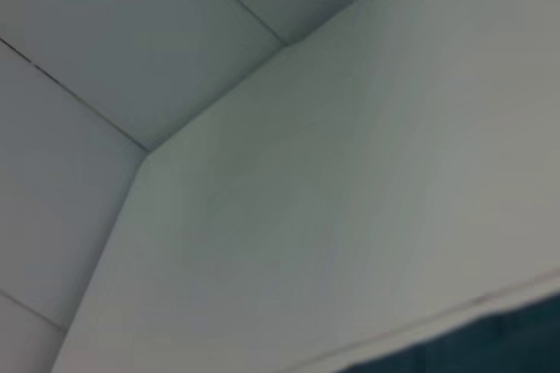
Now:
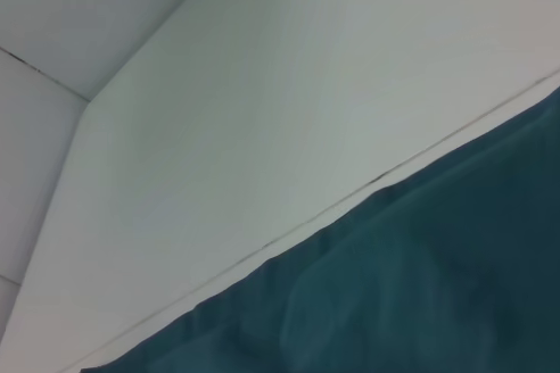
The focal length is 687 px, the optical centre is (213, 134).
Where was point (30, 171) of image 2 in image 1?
[84, 216]
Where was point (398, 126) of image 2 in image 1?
[508, 250]
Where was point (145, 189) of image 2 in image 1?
[208, 258]
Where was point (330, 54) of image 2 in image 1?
[426, 154]
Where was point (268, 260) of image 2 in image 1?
[351, 366]
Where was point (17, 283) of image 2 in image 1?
[63, 329]
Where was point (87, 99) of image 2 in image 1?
[146, 149]
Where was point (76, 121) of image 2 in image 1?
[134, 170]
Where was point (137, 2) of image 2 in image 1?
[210, 64]
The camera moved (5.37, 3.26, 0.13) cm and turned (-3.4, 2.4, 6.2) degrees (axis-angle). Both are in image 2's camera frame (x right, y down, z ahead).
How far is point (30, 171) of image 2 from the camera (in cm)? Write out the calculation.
Same point in image 1: (84, 216)
Lens distortion: small
With the camera's turn undone = (84, 216) rotated by (3.4, -2.4, -6.2) degrees = (62, 191)
Disparity in x = 62 - 30 = 32 px
Pixels from centre = 62 - 213 = -151 px
Depth = (focal length * move right - pixels from centre * move ahead) / disparity = (687 * 5.37 - (-151) * 0.13) / 32 = (3689.19 - (-19.63)) / 32 = 3708.82 / 32 = 115.9 cm
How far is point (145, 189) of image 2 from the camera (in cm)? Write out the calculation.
Same point in image 1: (208, 258)
Lens distortion: small
With the camera's turn undone = (208, 258) rotated by (3.4, -2.4, -6.2) degrees = (191, 218)
Disparity in x = 191 - 145 = 46 px
Pixels from centre = 191 - 213 = -22 px
Depth = (focal length * move right - pixels from centre * move ahead) / disparity = (687 * 5.37 - (-22) * 0.13) / 46 = (3689.19 - (-2.86)) / 46 = 3692.05 / 46 = 80.3 cm
